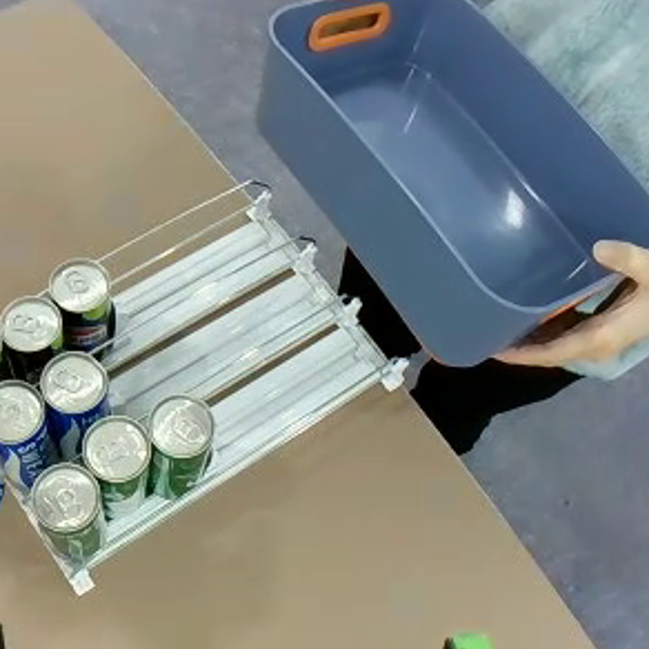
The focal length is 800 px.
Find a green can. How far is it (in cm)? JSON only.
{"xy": [183, 427], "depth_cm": 60.4}
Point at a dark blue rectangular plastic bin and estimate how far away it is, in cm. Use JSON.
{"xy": [465, 183], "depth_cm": 60.8}
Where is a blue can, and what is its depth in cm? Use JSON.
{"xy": [12, 407], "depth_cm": 59.5}
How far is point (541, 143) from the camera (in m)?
0.575
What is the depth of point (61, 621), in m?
0.683
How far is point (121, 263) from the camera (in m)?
0.809
